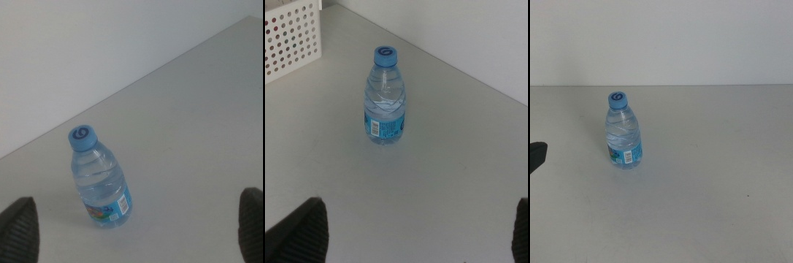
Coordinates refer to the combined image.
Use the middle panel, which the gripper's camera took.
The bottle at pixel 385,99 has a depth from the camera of 48.2 centimeters.
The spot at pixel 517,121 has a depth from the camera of 60.8 centimeters.
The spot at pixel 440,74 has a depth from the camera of 68.9 centimeters.
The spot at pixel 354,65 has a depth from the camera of 69.4 centimeters.
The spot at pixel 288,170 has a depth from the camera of 50.8 centimeters.
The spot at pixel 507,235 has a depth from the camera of 44.9 centimeters.
